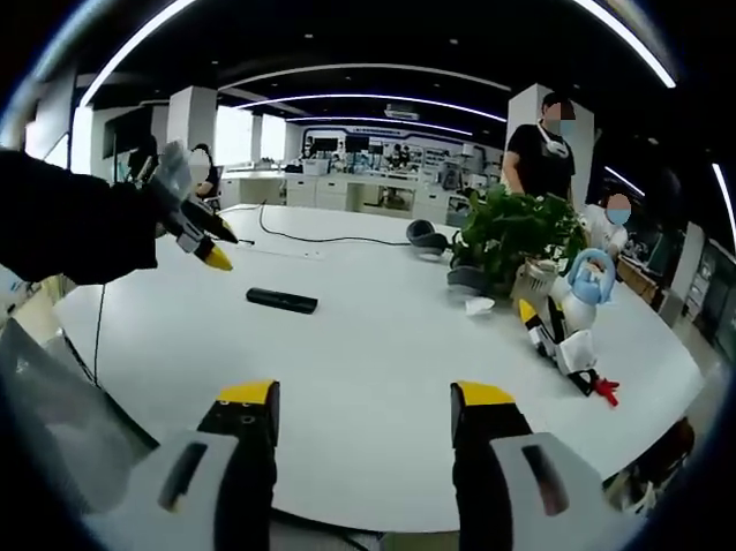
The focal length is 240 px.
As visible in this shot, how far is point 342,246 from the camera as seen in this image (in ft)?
2.463

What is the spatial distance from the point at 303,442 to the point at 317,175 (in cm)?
276.0

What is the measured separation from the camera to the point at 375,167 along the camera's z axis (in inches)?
171.04

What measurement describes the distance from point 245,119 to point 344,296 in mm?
5094

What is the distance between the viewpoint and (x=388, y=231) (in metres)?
0.939

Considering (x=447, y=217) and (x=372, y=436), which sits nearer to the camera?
(x=372, y=436)

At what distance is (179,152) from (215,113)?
4.328 m

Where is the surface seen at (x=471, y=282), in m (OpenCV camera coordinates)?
(0.224, 0.016, 0.497)

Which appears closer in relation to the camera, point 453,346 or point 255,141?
point 453,346

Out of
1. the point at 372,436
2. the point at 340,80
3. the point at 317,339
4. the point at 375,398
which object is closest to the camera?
the point at 372,436

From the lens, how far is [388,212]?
3.402 m

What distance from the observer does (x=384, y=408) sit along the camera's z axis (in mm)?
275

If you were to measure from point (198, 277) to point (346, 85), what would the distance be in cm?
396.8

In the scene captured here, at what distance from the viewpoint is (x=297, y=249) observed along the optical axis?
0.696 meters

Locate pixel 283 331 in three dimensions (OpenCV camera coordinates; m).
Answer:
(-0.142, 0.094, 0.385)

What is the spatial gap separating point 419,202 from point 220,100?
3929mm

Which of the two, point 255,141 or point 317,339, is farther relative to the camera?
point 255,141

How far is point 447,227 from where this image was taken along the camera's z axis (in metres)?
1.107

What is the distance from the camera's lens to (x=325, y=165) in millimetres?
2703

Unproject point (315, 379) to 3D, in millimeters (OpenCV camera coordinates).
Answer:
(-72, 143, 307)

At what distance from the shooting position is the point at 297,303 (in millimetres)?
443

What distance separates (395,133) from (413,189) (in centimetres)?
284.3

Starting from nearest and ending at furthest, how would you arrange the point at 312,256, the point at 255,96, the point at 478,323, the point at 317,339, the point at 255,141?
the point at 317,339
the point at 478,323
the point at 312,256
the point at 255,96
the point at 255,141
